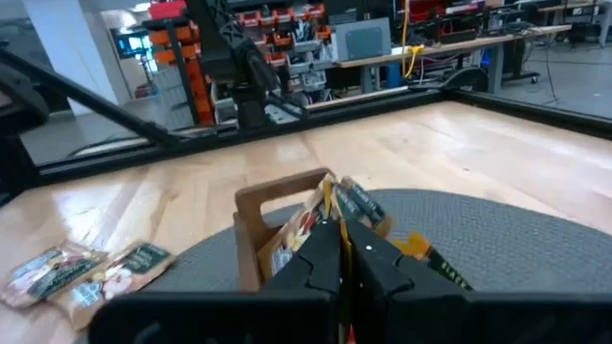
- Hey, which is nearer the camera, point (393,113) or point (316,30)?
- Point (393,113)
- Hey, which is nearer the camera, point (122,14) or point (395,60)?
- Point (395,60)
- Hey, which is nearer the camera, point (54,192) or point (95,249)?
- Point (95,249)
- For the log: distance between point (316,30) and point (393,113) (m)? Round it.
- 1.5 metres
- In this picture, how far from the camera is point (423,22) (m)? Round it.
- 2.2 metres
- Give the 3D distance separating point (122,14) and point (54,192). Measure in m. Round it.
- 4.3 metres
